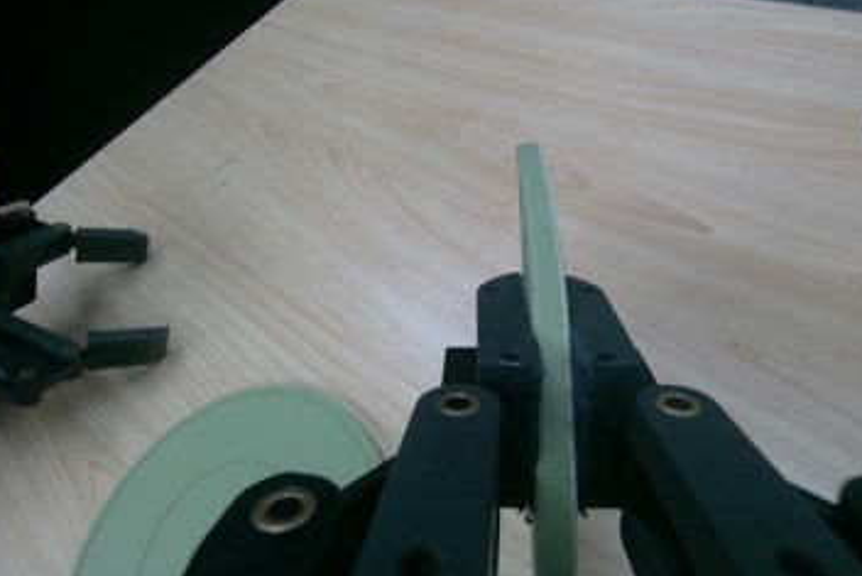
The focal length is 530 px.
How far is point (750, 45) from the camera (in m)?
0.33
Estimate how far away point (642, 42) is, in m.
0.36
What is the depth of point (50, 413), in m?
0.32
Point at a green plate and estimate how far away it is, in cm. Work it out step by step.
Location: (275, 430)
Endpoints: (83, 550), (344, 408)
Apparent span = sqrt((344 - 83)^2 + (550 - 408)^2) = 297 px
Actual span ≈ 13.8 cm
Distance from the camera = focal length * actual span / apparent span = 530 * 13.8 / 297 = 24.6 cm
